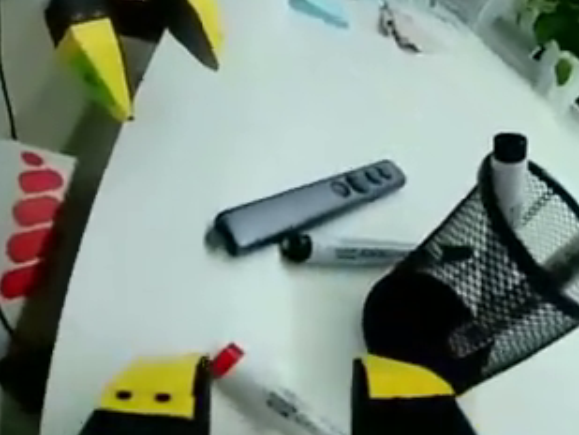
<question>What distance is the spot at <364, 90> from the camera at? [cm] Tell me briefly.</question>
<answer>About 37.1 centimetres from the camera.</answer>
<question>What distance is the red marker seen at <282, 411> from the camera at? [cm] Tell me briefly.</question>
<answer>About 14.1 centimetres from the camera.</answer>
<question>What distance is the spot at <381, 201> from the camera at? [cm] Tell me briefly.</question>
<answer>About 26.5 centimetres from the camera.</answer>
